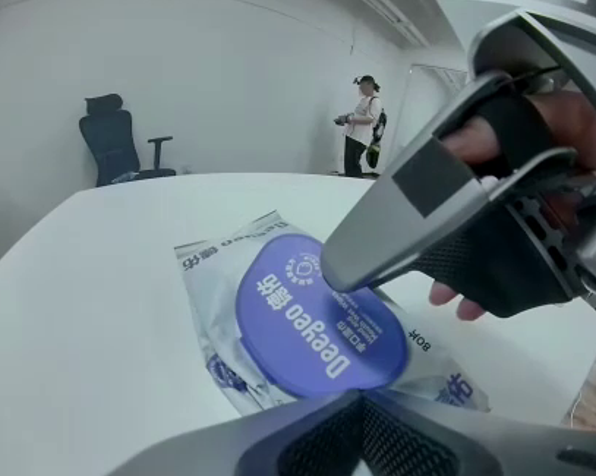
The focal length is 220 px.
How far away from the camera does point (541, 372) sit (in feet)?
0.516

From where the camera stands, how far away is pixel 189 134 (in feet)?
7.176

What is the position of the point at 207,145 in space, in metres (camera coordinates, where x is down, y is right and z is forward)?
(-0.975, -0.969, 2.355)

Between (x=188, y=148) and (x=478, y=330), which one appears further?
(x=188, y=148)

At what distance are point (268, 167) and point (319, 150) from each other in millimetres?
920

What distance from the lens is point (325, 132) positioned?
10.897 ft

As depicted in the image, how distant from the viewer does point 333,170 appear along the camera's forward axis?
379.9cm

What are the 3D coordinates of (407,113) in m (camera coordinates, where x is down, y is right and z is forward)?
(-2.444, 1.890, 3.677)

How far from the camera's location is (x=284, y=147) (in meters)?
3.005

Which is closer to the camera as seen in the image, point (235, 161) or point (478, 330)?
point (478, 330)

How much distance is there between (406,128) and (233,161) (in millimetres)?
3181

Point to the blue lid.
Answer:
(311, 333)

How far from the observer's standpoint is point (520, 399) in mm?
137

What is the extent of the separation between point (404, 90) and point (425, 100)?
1.543 feet

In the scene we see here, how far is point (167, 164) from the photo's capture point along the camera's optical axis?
85.22 inches

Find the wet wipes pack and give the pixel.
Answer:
(223, 281)

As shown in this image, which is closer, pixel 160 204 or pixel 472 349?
pixel 472 349

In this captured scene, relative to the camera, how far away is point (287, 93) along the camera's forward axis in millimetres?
2648

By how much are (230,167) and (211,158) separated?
0.253 m
